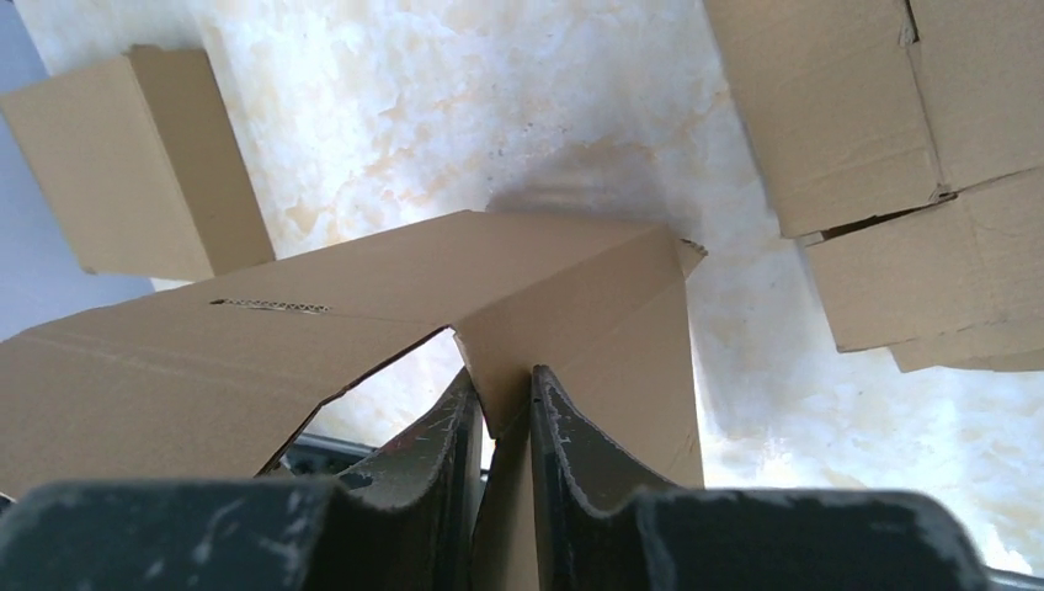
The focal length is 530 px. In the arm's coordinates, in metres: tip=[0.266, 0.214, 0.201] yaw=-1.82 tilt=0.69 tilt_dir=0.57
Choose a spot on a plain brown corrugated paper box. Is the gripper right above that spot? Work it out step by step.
Plain brown corrugated paper box: at (168, 384)
Spot straight below the gripper: (574, 315)
Error right in the picture ≈ -0.061 m
Error up in the picture ≈ 0.008 m (measured in the arm's xy plane; from this camera angle, the point appears below the landing spot)
Picture right, in the arm's axes = (cos(yaw), sin(yaw)) = (cos(-1.82), sin(-1.82)) = (-0.247, -0.969)
Picture up, in the arm's axes = (-sin(yaw), cos(yaw)) = (0.969, -0.247)
Move = error right · picture right + error up · picture up = -0.061 · (-0.247, -0.969) + 0.008 · (0.969, -0.247) = (0.023, 0.057) m
Target = tip + move = (0.266, 0.214) + (0.023, 0.057) = (0.289, 0.271) m
Length of the move = √(0.023² + 0.057²) = 0.061 m
Lined up (within 0.02 m)? 0.061 ≥ 0.02, so no
